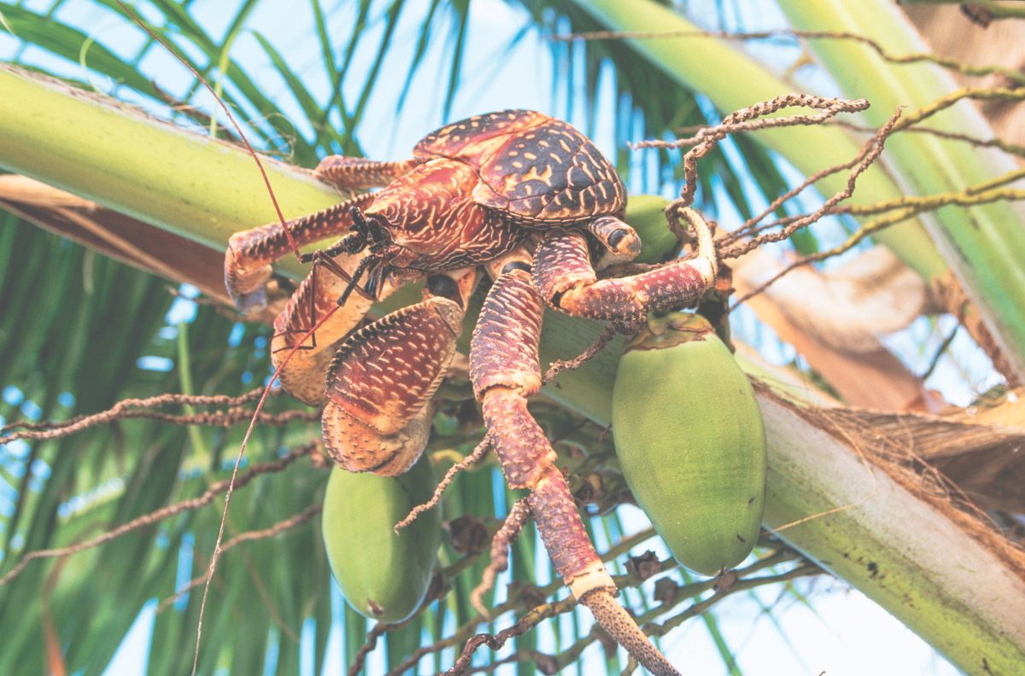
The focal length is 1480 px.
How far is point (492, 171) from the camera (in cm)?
105.1
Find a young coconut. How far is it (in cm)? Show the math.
Position in the image: (692, 441)
Edge pixels: (663, 317), (721, 573)
Size in the image = √((721 - 663)² + (573 - 317)²) = 262 px
Actual size ≈ 18.5 cm
Depth = focal length × actual size / size in the image = 1480 × 18.5 / 262 = 104.5 cm
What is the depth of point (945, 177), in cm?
145.4
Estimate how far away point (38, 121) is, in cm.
111.7
